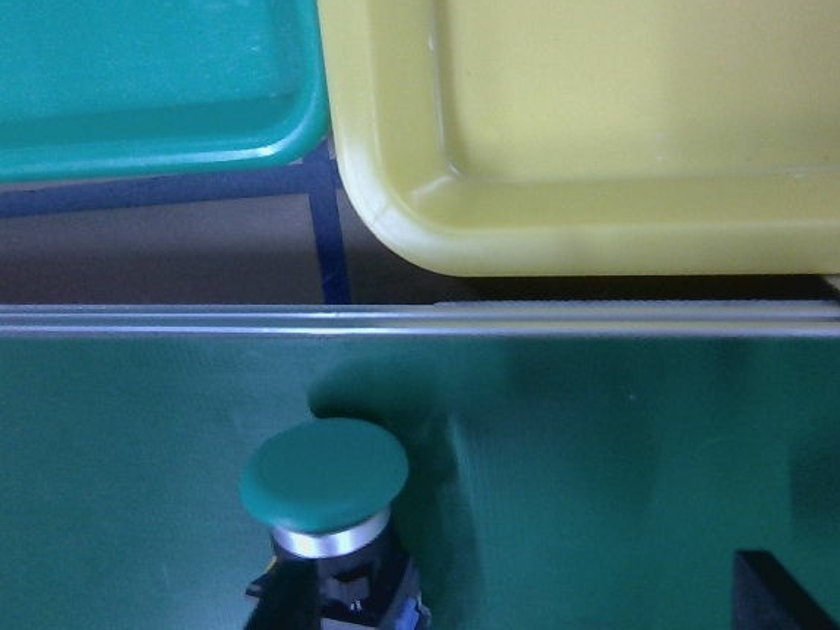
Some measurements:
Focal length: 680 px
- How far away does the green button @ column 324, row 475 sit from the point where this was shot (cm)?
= 16.3
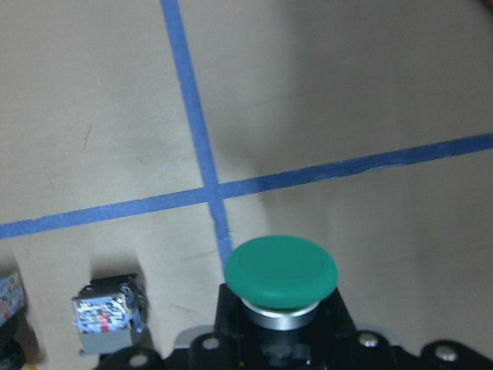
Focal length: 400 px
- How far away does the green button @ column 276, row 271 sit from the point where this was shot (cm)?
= 13.8
